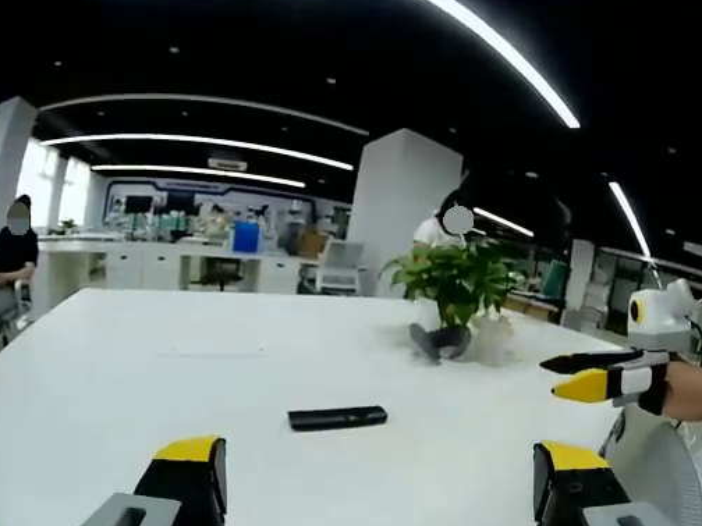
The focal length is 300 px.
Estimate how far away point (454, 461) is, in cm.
34.9
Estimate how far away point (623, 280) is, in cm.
416.5
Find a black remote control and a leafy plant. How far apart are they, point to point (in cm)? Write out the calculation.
Black remote control: at (348, 418), depth ≈ 39.9 cm
Leafy plant: at (467, 279), depth ≈ 74.5 cm
Offset in the image plane ≈ 34.7 cm
Depth offset = 74.5 − 39.9 = 34.6 cm
Distance = √(offset in the image plane² + depth offset²) = √(34.7² + 34.6²) = 49.0 cm
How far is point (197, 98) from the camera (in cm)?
214.9
